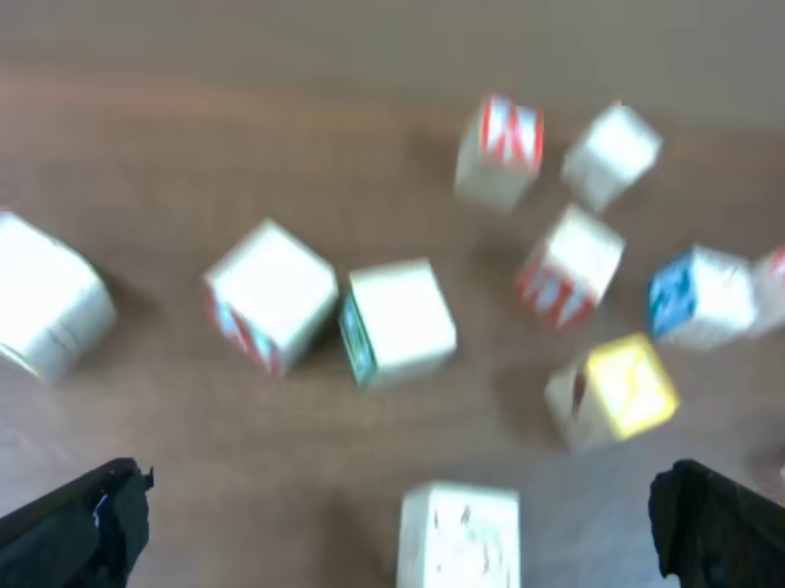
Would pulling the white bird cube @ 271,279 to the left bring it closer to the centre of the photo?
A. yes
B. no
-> B. no
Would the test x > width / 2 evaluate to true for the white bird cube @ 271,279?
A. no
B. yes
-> A. no
